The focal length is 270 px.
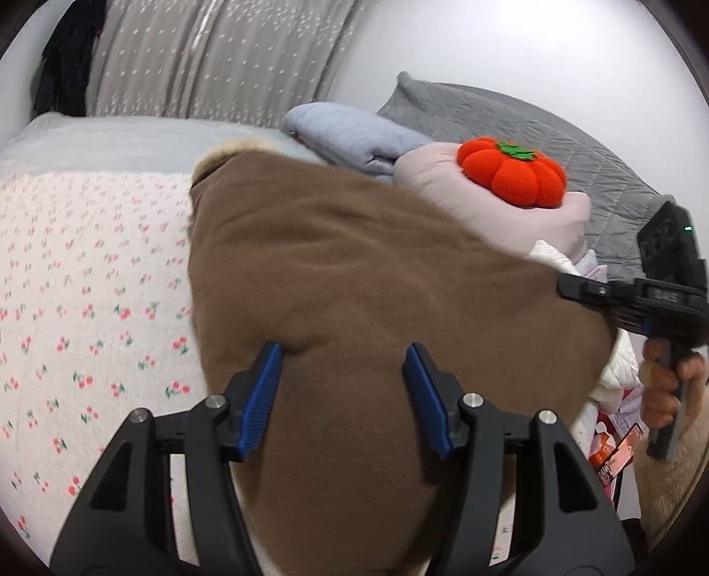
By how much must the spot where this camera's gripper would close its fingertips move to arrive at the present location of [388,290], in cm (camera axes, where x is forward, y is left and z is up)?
(2.4, -2.4, 3.6)

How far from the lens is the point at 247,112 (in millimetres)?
1809

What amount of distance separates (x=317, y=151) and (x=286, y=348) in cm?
101.3

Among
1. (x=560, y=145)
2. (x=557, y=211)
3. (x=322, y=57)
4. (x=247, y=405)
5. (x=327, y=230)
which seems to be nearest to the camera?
(x=247, y=405)

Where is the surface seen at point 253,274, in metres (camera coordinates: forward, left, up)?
(0.151, 0.053, 0.010)

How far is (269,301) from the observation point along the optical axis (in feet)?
0.46

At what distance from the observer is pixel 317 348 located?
0.13 meters

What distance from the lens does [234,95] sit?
1644 millimetres

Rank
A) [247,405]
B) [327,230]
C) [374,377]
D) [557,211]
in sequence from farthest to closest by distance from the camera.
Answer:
1. [557,211]
2. [327,230]
3. [374,377]
4. [247,405]

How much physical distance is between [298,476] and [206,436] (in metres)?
0.04

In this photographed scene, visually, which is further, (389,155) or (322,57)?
(322,57)

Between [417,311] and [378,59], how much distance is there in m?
2.34

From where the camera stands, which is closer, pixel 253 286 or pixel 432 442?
pixel 432 442

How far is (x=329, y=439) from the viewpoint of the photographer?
9.8 centimetres

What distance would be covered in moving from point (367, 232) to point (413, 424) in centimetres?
12.9

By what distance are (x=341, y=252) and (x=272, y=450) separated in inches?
4.65

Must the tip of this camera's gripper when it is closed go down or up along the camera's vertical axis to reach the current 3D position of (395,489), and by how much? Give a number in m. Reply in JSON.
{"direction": "down", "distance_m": 0.041}

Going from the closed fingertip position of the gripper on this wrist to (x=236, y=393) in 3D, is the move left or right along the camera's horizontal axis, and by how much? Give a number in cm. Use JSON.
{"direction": "left", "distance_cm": 3.7}

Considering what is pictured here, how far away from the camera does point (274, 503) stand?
8.2 centimetres

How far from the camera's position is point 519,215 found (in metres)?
0.56

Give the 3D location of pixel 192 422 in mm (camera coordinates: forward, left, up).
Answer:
(68, 47, -40)

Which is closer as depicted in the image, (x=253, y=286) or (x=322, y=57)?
(x=253, y=286)

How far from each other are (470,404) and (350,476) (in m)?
0.05

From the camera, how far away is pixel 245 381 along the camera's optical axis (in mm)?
91

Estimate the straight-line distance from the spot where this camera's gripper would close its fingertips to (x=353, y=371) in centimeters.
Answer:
1.3

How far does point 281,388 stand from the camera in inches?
4.48

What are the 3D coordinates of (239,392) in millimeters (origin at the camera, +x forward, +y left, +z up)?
(85, 37, -34)
